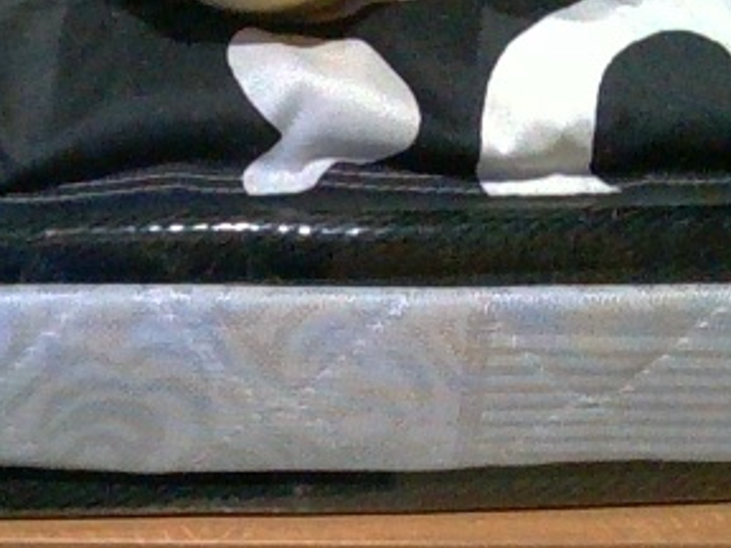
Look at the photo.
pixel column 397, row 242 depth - 23 cm
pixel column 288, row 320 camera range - 23 cm
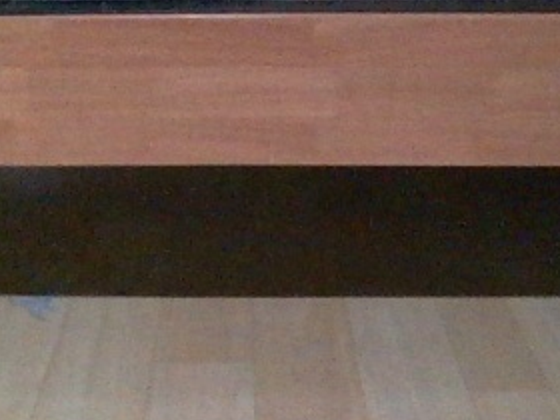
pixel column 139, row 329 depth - 107 cm
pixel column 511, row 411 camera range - 93 cm
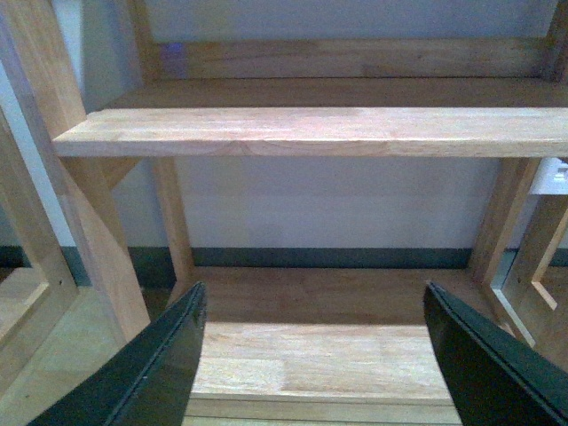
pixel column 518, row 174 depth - 62 cm
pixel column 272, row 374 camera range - 59 cm
